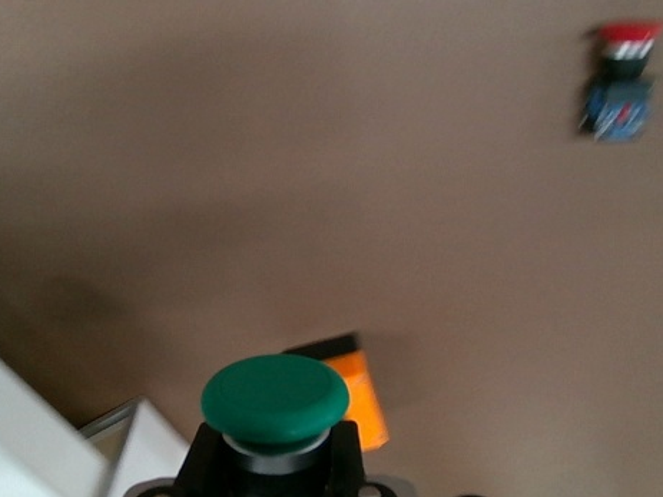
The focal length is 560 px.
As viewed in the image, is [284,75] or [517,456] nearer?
[284,75]

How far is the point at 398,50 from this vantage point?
0.395 m

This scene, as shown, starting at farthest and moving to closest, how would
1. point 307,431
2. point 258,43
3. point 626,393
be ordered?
point 626,393 → point 258,43 → point 307,431

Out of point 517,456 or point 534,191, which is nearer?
point 534,191

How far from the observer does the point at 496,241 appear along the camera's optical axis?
46.4cm

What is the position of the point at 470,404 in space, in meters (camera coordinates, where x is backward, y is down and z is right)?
(-0.538, 0.151, 0.134)

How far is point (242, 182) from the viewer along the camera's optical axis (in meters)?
0.430

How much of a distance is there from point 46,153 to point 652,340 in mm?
545

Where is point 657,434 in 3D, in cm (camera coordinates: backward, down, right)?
(-56.7, 18.9, 33.0)

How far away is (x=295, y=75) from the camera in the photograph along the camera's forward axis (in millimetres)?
398

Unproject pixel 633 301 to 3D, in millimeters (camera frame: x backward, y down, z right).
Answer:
(-497, 47, 268)

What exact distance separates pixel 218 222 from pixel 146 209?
5.7cm

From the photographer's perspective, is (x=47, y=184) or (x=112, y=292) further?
(x=112, y=292)

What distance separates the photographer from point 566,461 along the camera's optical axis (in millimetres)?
577

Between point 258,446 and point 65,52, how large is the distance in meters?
0.352

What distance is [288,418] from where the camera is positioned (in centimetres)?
13.2

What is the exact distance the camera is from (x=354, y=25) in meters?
0.387

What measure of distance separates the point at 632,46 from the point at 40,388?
0.554 metres

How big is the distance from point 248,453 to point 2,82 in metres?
0.374

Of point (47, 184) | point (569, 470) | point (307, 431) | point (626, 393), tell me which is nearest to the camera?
point (307, 431)

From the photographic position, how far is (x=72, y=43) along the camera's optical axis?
1.248ft

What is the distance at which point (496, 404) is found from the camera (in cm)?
54.0

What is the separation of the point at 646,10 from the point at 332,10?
22.0 centimetres
